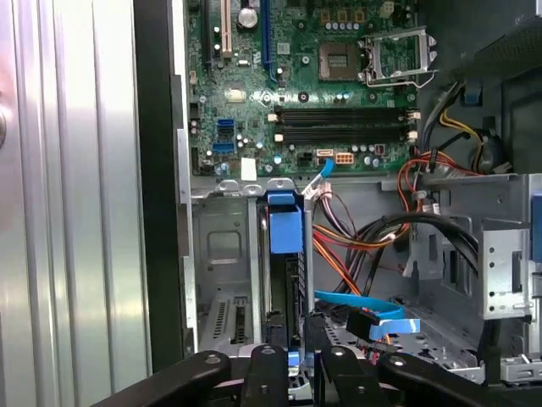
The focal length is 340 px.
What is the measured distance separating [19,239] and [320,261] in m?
0.324

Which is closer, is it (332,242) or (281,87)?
(332,242)

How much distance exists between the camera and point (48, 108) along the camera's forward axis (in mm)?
349

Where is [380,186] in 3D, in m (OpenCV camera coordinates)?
(0.123, -0.024, 0.373)

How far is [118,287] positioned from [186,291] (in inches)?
7.94

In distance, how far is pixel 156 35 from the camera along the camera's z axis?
189mm

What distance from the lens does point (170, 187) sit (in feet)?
0.635

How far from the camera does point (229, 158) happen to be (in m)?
0.347

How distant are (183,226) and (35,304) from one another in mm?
272

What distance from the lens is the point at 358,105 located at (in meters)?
0.357

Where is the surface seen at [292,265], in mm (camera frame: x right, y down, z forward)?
(14, 38, 222)

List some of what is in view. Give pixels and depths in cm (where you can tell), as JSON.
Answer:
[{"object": "disk", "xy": [284, 229], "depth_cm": 21.6}, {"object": "cables", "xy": [356, 241]}]

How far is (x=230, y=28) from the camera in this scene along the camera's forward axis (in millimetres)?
335

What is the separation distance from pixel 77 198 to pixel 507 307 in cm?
39.8

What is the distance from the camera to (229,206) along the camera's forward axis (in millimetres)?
365

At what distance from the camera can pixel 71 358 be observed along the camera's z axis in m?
0.362

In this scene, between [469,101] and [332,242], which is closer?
[332,242]

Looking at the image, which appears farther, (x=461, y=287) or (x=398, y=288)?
(x=398, y=288)
